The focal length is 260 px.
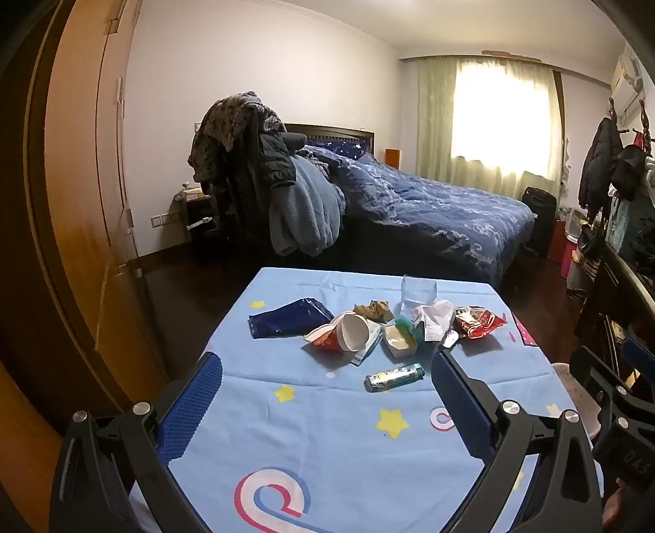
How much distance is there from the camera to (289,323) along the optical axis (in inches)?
15.29

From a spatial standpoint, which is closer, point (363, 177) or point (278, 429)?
point (278, 429)

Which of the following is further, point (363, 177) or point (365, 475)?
point (363, 177)

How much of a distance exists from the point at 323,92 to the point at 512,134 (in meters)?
2.330

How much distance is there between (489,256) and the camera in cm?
69.5

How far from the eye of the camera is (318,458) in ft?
0.667

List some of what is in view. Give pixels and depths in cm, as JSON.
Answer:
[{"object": "lighter", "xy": [394, 377], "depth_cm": 29.4}]

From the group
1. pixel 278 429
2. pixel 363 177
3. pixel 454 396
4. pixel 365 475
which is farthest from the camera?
pixel 363 177

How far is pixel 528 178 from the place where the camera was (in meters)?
2.250

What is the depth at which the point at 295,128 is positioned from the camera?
2299 mm

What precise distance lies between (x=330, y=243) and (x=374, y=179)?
378mm

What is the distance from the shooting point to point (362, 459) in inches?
7.95

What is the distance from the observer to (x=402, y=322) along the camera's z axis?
0.371 meters

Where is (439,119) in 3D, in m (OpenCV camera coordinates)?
(1.558, -2.075, 2.900)

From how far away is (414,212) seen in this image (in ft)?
3.045

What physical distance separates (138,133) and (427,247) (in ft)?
6.937

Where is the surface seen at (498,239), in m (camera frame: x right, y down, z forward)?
(0.596, -0.102, 0.746)

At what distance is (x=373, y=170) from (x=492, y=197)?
1216mm
